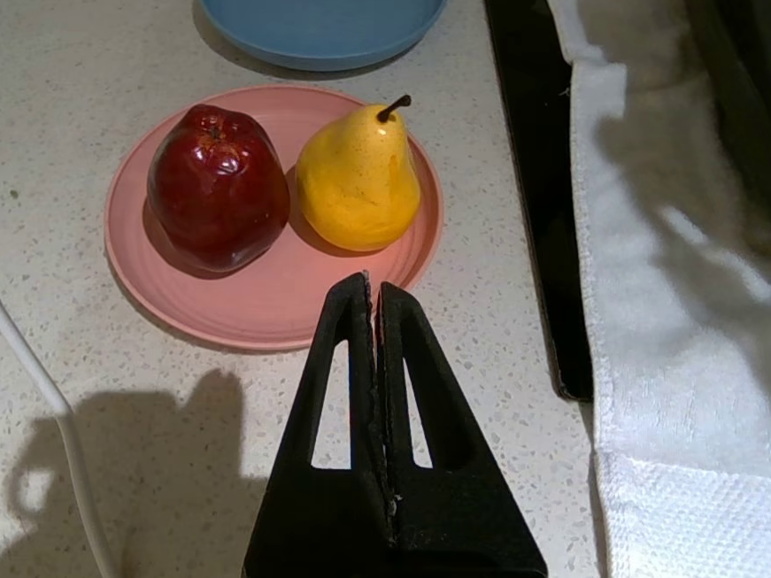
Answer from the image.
Q: After rotating the frame by 180°, which direction from the pear, right or left, would you look to find the apple?
A: right
Q: If you cropped inward from the left edge of this photo, which would be cut off first, the pear or the apple?
A: the apple
